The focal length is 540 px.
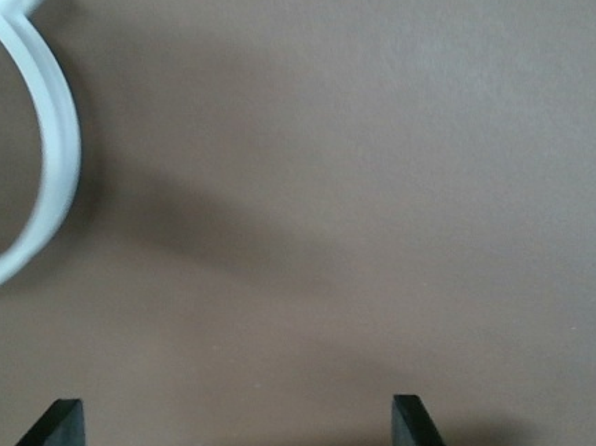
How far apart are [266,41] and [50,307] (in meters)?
0.172

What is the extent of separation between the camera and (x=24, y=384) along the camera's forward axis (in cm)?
28.3

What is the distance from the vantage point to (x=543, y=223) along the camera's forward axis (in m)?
0.274

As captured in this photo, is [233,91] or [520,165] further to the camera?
[520,165]

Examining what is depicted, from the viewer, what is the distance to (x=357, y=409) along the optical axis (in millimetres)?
302

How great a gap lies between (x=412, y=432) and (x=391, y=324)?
159 millimetres

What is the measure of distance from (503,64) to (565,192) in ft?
0.238

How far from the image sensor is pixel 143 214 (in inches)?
10.13

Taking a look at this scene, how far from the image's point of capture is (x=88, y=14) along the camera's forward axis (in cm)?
22.7

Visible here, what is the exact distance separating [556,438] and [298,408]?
0.502ft

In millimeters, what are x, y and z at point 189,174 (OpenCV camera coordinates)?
(-52, -23, 253)

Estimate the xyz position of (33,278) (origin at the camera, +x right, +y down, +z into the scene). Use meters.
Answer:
(-0.134, 0.028, 0.264)

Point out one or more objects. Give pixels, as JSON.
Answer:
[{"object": "white curved ring", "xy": [62, 147]}]

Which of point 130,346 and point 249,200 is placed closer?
point 249,200

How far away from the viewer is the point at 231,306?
10.88 inches

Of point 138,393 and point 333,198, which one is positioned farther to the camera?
point 138,393

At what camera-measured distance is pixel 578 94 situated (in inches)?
9.99

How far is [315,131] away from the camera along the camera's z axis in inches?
9.87
